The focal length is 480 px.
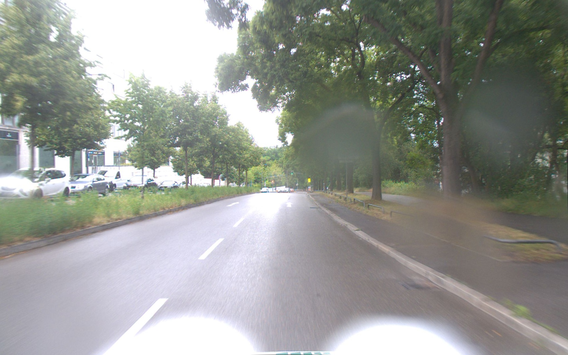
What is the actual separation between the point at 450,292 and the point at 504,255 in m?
2.09

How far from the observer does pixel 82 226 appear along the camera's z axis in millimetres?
12526

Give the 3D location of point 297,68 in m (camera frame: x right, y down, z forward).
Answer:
(0.43, -4.83, 22.87)

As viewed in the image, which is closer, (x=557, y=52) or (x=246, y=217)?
(x=557, y=52)

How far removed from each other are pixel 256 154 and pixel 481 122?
1367 inches

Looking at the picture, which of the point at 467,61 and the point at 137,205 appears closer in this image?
the point at 467,61

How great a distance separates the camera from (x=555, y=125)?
17.1 metres

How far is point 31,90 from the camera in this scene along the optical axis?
11.5 m

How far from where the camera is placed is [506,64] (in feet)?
61.4

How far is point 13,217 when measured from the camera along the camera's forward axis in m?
10.5

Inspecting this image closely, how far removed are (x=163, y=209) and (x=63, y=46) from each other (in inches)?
343

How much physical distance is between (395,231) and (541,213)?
7.01m

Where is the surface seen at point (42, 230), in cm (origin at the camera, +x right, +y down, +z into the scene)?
(-543, 118, 1052)

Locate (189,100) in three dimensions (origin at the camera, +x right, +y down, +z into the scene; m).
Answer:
(-6.06, -4.32, 29.11)

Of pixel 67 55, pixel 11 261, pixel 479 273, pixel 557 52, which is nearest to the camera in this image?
pixel 479 273

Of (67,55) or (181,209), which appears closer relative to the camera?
(67,55)

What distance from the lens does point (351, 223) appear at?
14872 millimetres

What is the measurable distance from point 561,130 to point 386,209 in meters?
8.24

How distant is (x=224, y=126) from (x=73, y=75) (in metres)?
26.4

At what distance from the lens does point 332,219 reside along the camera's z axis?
17.9m

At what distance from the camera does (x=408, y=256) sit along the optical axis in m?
8.90

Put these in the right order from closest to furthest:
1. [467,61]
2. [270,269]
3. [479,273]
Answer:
[479,273]
[270,269]
[467,61]

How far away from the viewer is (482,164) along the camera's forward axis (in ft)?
77.6
